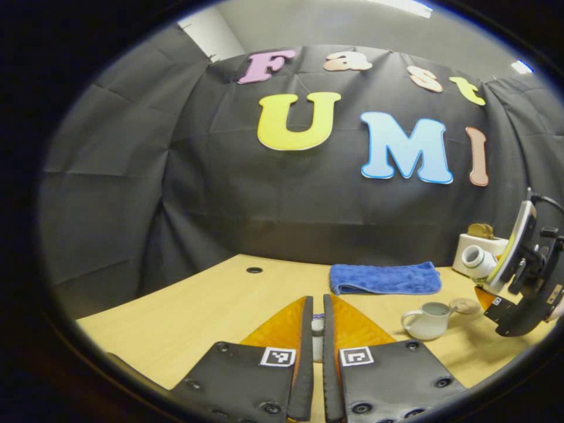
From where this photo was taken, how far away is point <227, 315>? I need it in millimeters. Its depth is about 348 mm.
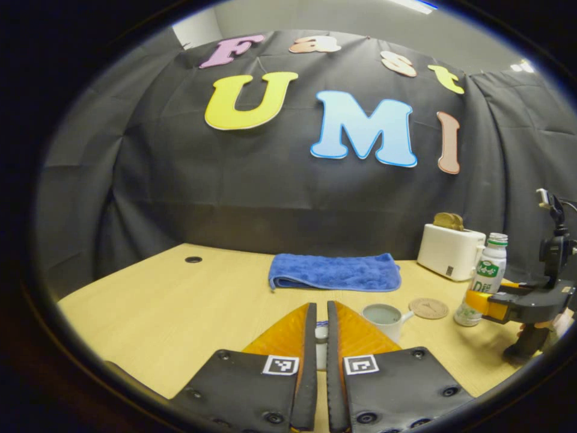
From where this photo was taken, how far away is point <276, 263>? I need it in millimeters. Its depth is about 549 mm.
